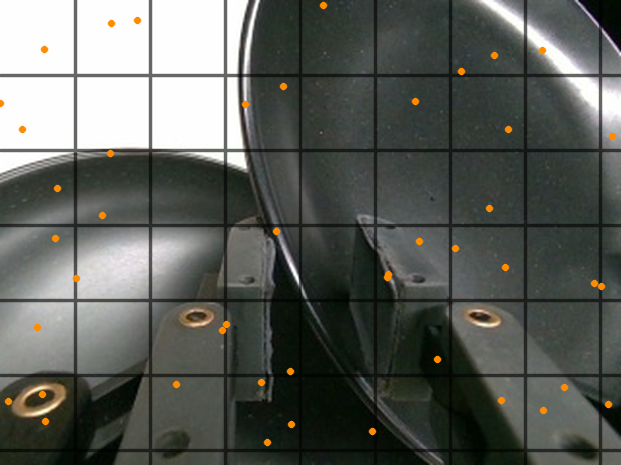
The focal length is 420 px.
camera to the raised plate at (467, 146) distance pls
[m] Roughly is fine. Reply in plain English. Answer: The camera is separated from the raised plate at (467, 146) by 0.18 meters.
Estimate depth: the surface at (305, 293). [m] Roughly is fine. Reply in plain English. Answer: The distance from the camera to the surface at (305, 293) comes out to 0.09 meters.
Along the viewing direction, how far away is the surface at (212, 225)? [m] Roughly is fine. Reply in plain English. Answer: The estimated depth of the surface at (212, 225) from the camera is 0.20 meters.
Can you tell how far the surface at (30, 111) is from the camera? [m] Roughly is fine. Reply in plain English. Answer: From the viewpoint of this photo, the surface at (30, 111) is 0.21 meters away.
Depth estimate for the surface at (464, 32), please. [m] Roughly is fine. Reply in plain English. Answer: The surface at (464, 32) has a depth from the camera of 0.19 meters.
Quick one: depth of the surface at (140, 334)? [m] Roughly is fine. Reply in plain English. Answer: The z-distance from the camera to the surface at (140, 334) is 0.16 meters.
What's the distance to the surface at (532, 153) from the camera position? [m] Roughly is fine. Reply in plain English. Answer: In this image, the depth of the surface at (532, 153) is roughly 0.19 meters.
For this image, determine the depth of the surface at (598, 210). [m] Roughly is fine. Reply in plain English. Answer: The distance between the lens and the surface at (598, 210) is 0.20 meters.
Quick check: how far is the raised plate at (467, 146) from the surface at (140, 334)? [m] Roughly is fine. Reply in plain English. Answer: The Euclidean distance from the raised plate at (467, 146) to the surface at (140, 334) measures 0.15 meters.
